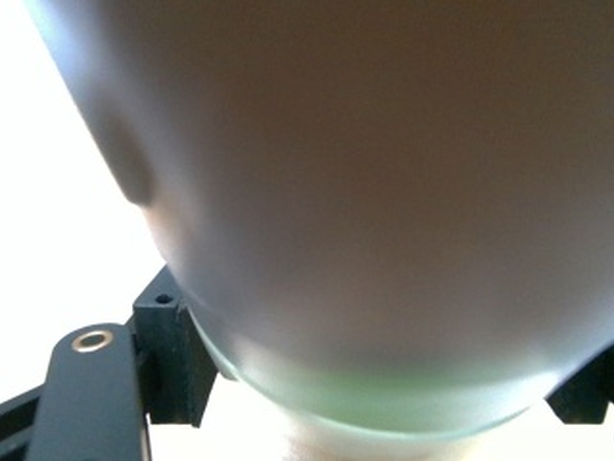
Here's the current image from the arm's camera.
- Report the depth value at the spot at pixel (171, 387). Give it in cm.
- Somewhere near 8.0cm.
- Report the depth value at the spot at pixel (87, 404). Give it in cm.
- Somewhere near 6.0cm.
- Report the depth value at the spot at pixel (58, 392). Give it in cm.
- Somewhere near 6.1cm.
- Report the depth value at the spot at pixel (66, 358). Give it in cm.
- Somewhere near 6.7cm.
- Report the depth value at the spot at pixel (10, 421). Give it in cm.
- Somewhere near 6.5cm.
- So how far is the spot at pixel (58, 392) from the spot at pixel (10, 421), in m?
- That's roughly 0.012m.
